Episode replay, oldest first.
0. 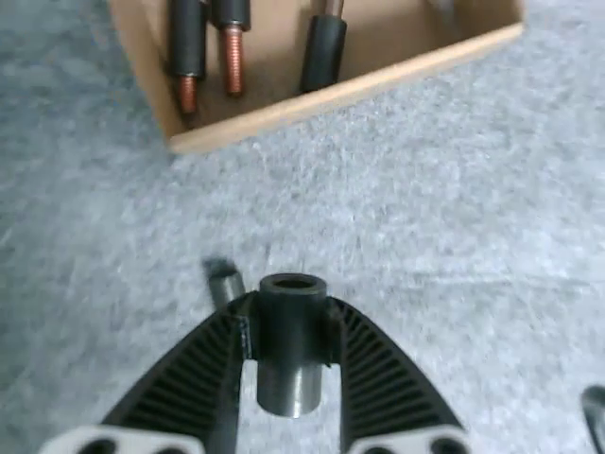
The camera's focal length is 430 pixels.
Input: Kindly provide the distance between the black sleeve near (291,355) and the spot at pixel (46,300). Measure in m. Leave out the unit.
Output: 0.185
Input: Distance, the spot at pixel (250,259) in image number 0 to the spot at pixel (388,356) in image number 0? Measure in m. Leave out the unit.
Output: 0.147
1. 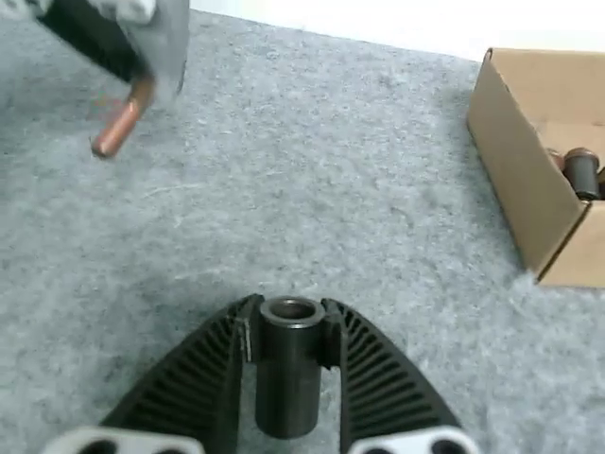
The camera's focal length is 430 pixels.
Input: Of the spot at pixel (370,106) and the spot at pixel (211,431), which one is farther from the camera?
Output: spot at pixel (370,106)
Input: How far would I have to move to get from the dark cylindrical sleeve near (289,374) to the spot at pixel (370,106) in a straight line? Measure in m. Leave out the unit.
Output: 0.260
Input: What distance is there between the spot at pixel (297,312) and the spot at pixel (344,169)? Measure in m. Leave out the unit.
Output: 0.162
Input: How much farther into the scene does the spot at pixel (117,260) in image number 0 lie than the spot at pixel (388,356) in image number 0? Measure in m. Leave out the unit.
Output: 0.133
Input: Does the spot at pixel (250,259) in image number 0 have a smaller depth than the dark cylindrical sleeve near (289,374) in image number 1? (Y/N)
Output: N.
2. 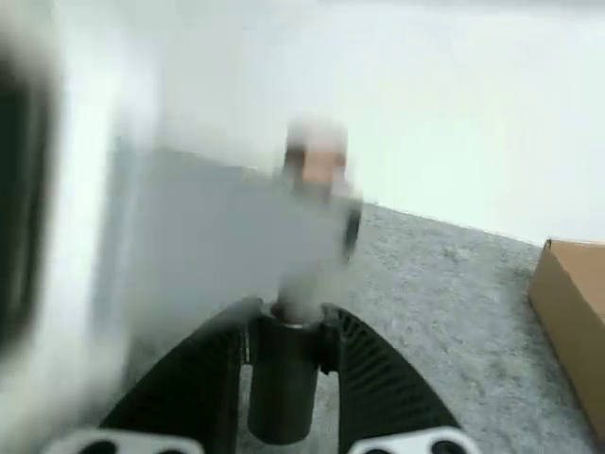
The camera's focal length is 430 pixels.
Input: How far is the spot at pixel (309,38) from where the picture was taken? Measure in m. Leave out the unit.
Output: 0.474
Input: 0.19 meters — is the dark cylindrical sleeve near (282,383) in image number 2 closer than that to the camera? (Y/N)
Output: Y.
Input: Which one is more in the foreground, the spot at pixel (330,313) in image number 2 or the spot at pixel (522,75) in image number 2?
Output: spot at pixel (330,313) in image number 2
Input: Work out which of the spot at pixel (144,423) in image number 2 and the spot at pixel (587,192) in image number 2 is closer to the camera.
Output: spot at pixel (144,423) in image number 2
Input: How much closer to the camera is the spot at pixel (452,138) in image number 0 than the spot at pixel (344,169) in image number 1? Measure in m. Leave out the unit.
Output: 0.039
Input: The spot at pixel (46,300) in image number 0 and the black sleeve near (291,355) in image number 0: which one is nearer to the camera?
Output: black sleeve near (291,355) in image number 0
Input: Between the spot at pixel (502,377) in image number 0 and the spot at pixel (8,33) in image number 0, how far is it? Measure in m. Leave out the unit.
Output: 0.328
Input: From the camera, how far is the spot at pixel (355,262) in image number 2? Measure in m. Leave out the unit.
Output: 0.367
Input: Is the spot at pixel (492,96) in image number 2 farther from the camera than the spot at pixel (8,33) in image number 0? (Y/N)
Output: Y.
